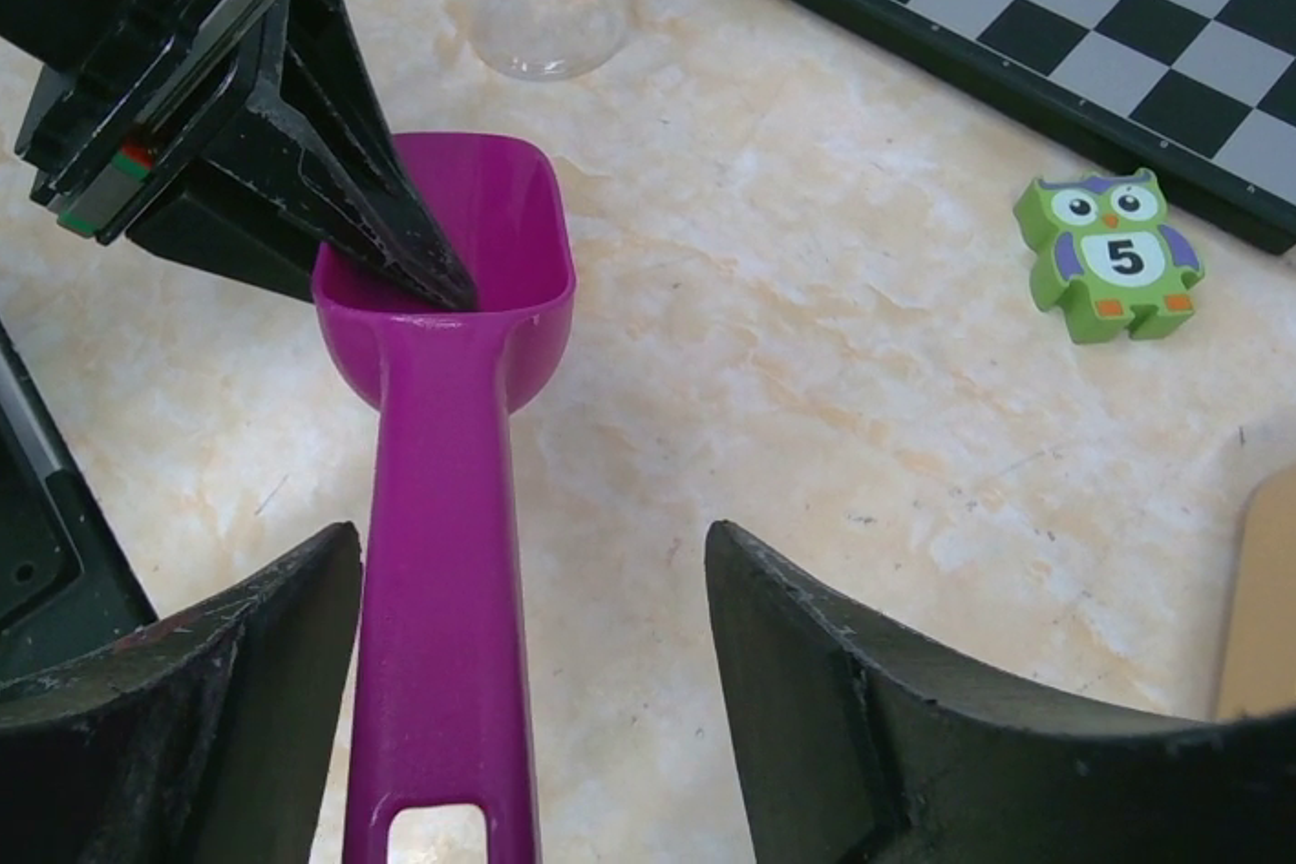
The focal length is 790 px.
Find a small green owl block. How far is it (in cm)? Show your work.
Pixel: (1115, 269)
Opposite edges: (1036, 264), (1194, 250)
Size in pixels = sqrt((1194 - 1036)**2 + (264 - 250)**2) = 159 px
True size ~ 5.8 cm
Distance = focal length * true size / size in pixels = 790 * 5.8 / 159 = 28.8 cm
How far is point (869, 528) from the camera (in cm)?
28.8
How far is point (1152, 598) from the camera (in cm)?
27.0
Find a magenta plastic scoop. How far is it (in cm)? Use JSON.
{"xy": [443, 369], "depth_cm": 15.0}
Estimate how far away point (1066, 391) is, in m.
0.302
